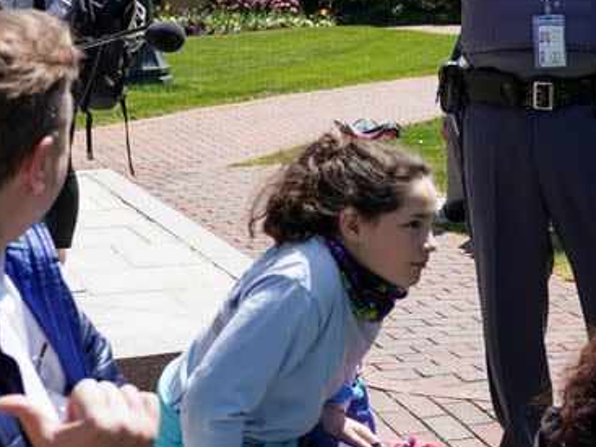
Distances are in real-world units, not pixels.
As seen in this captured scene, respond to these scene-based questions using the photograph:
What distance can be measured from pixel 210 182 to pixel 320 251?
845 cm

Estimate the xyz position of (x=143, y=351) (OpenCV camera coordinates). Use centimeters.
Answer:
(-53, 44, 496)

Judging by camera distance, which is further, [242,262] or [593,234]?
[242,262]

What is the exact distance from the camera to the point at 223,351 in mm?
2877

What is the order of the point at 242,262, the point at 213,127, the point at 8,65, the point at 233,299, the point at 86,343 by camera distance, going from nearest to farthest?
the point at 8,65
the point at 86,343
the point at 233,299
the point at 242,262
the point at 213,127

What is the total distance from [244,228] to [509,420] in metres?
4.98

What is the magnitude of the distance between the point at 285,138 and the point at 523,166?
954 cm

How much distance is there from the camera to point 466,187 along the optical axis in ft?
15.4

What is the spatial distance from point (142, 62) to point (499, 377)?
14742mm

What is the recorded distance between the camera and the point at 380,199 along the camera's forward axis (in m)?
3.13

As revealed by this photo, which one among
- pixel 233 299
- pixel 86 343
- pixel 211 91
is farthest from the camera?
pixel 211 91

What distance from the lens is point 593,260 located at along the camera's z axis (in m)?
4.40

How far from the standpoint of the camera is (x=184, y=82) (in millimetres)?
19354

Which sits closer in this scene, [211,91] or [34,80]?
[34,80]

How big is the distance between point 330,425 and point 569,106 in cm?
155

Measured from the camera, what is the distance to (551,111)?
4374 millimetres

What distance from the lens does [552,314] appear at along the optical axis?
7.23 metres

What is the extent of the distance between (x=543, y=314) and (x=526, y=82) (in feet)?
2.55

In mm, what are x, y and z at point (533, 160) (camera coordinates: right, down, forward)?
(746, -201, 4448)

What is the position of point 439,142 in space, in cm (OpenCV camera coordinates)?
(128, -74, 1283)

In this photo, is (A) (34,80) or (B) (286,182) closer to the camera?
(A) (34,80)

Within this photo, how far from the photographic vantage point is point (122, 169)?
40.4 ft

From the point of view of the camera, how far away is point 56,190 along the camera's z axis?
2.03 m
